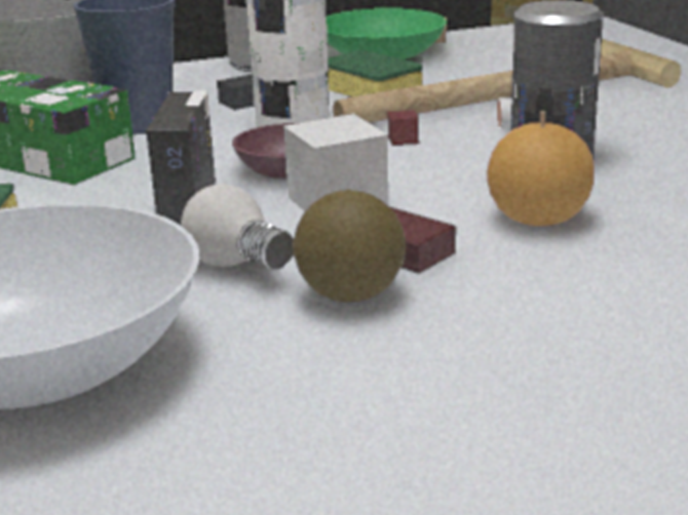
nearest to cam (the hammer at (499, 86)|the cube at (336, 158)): The cube
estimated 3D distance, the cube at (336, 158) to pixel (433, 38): 17.2 inches
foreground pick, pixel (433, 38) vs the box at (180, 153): The box at (180, 153)
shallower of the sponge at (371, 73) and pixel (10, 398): Pixel (10, 398)
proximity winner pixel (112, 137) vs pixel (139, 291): Pixel (139, 291)
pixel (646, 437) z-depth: 19.7 inches
